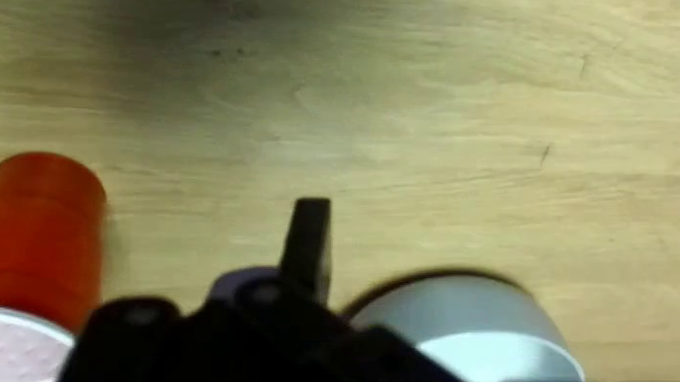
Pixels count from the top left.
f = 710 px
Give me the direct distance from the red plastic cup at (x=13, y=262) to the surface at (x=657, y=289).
Around 0.444 m
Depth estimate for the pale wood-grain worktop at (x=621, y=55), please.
Around 0.395 m
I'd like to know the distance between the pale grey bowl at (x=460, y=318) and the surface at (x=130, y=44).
Around 0.261 m
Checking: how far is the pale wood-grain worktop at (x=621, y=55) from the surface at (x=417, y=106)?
Around 0.119 m
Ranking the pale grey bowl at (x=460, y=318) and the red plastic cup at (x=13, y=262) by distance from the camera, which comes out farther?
The pale grey bowl
